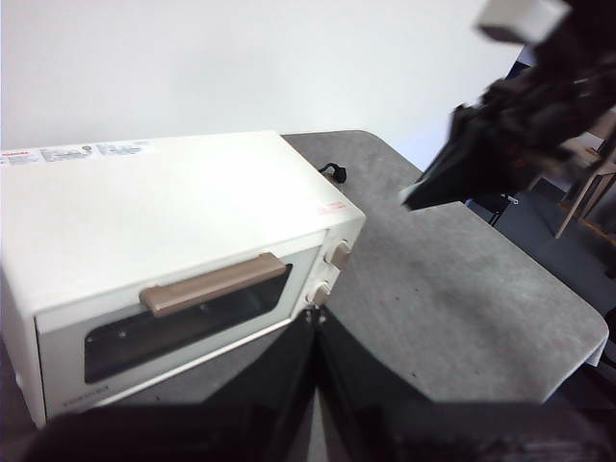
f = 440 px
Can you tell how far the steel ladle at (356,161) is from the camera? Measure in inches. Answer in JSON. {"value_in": null}
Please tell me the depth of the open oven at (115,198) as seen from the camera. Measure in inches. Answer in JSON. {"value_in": null}
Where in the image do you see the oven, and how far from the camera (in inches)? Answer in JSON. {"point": [164, 211], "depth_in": 16.2}
